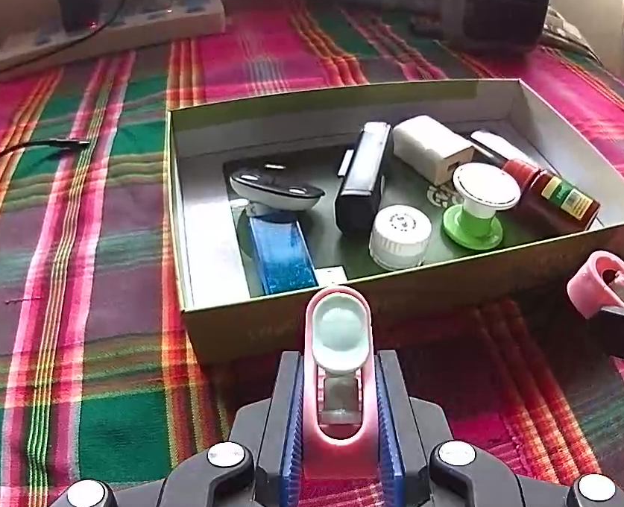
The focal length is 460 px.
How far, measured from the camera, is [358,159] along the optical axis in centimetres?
22.9

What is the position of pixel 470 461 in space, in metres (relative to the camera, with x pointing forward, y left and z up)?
(0.073, -0.028, -0.037)

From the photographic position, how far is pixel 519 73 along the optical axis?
15.47 inches

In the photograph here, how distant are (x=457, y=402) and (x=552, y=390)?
4.5cm

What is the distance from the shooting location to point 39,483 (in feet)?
0.453

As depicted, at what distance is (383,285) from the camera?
6.62 inches

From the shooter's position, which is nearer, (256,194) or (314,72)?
(256,194)

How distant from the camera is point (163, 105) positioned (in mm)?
314

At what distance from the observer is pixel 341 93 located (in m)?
0.269

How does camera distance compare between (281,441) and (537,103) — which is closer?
(281,441)

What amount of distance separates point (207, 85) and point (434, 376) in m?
0.274

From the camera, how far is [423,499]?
69 millimetres

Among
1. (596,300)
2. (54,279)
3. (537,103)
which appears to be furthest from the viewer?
(537,103)

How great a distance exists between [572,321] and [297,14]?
442 mm

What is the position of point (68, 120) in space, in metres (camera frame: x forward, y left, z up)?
(0.310, 0.189, 0.102)

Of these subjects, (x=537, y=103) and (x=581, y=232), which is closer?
(x=581, y=232)

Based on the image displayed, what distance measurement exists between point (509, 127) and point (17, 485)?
0.362 meters

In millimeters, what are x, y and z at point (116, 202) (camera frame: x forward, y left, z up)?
(244, 111, 29)

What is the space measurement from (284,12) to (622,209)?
419 millimetres

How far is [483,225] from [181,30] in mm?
360

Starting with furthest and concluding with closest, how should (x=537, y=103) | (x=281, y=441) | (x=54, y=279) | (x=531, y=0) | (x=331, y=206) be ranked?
(x=531, y=0), (x=537, y=103), (x=331, y=206), (x=54, y=279), (x=281, y=441)

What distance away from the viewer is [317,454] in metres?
0.095

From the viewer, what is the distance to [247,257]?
21.5cm
